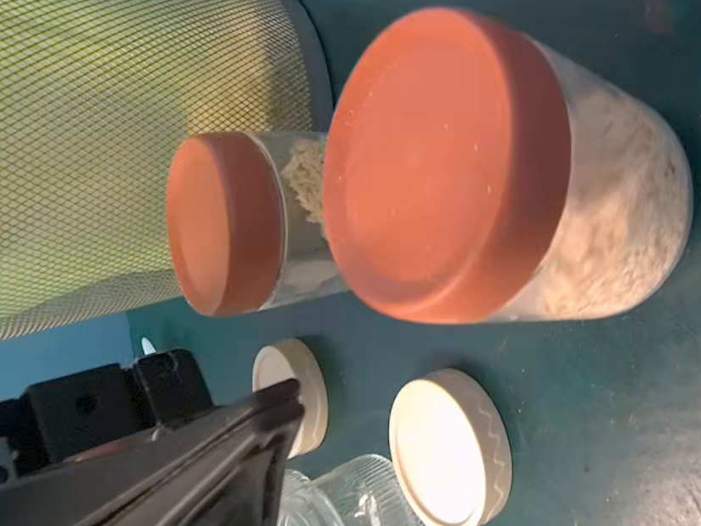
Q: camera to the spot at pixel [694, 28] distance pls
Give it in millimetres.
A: 183 mm
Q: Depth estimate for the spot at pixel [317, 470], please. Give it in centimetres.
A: 47.0 cm
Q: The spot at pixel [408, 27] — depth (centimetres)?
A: 15.4 cm
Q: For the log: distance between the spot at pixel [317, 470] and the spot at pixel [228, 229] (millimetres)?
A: 257 mm
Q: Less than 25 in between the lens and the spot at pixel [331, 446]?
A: yes
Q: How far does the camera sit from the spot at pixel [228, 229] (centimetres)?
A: 27.1 cm
